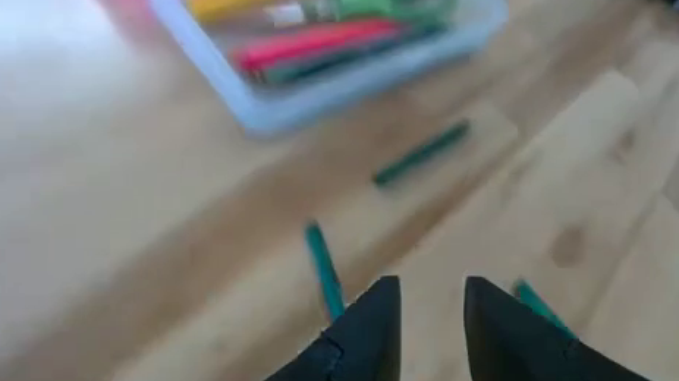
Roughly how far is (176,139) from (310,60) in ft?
0.314

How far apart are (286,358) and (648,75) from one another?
15.82 inches

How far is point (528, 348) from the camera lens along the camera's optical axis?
0.067 meters

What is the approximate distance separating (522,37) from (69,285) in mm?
364

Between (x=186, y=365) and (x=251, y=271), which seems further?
(x=251, y=271)

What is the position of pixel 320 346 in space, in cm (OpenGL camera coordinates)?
(-0.3, -2.4, -7.2)

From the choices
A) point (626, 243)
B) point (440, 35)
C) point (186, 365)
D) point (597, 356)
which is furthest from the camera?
point (440, 35)

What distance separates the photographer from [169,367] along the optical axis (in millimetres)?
203

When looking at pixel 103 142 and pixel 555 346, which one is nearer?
pixel 555 346

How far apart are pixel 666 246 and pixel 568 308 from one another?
10.5cm

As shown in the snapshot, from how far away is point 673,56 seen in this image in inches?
17.06

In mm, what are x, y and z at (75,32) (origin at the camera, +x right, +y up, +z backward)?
(-150, 90, -296)

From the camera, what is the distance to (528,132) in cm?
32.7

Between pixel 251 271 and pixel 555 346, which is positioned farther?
pixel 251 271

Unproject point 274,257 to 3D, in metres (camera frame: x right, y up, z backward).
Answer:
(-0.031, -0.033, -0.239)

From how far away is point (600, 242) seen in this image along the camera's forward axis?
0.286 meters

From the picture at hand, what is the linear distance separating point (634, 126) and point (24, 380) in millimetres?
413

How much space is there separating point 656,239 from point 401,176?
183 millimetres

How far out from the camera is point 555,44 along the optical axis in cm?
39.5

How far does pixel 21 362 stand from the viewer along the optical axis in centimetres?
19.5

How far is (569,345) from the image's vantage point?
66 mm

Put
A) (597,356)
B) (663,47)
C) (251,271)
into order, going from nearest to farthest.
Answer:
(597,356) < (251,271) < (663,47)

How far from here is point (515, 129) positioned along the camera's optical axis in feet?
1.070
